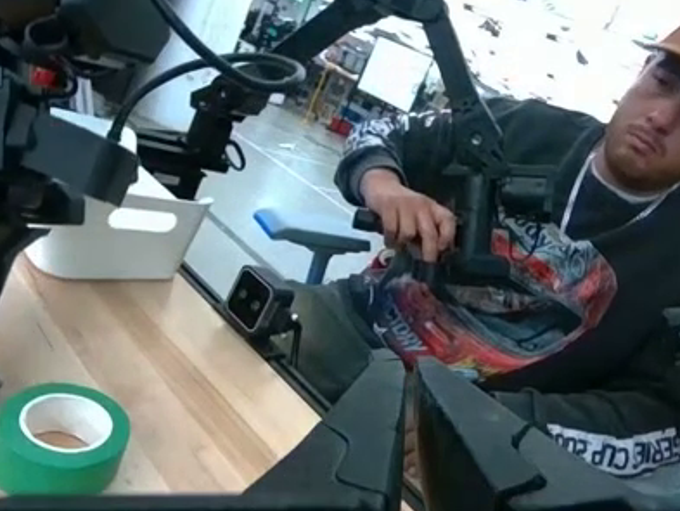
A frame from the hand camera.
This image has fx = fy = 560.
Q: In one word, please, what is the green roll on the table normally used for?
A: Sticking
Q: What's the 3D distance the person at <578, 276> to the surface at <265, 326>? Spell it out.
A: Twelve inches.
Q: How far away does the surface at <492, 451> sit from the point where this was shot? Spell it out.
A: Three inches.
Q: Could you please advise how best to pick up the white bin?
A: Grip it by its cut-out handle.
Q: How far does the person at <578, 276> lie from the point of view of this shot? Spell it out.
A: Twenty-one inches.
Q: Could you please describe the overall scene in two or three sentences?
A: A person in a dark sweatshirt with a colourful printed design sits beside a light wooden table, with one hand on a black mechanical device. A roll of green tape and a white bin rest on the table, with black robotic equipment and cables around them. Behind is a bright, cluttered workspace with a pale floor.
